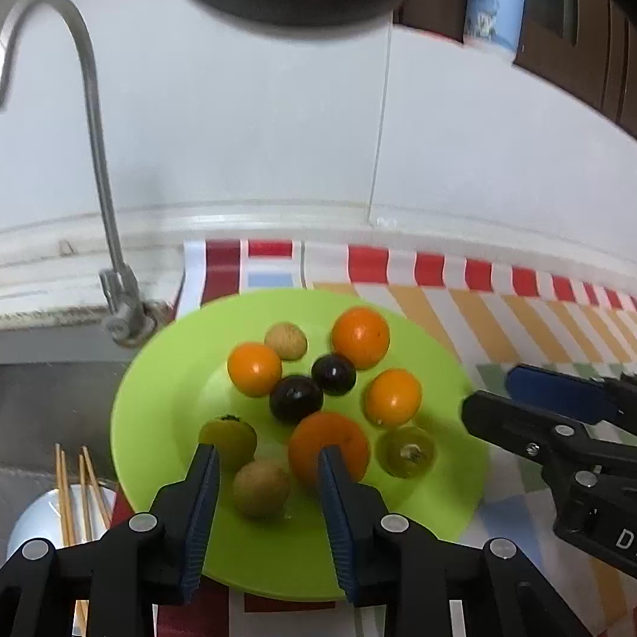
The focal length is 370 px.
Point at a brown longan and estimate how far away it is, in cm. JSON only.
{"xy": [260, 487], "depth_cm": 15.9}
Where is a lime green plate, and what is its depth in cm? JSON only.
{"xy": [442, 497], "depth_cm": 16.4}
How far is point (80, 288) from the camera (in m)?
0.325
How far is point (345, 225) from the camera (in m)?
0.330
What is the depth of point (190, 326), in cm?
25.1
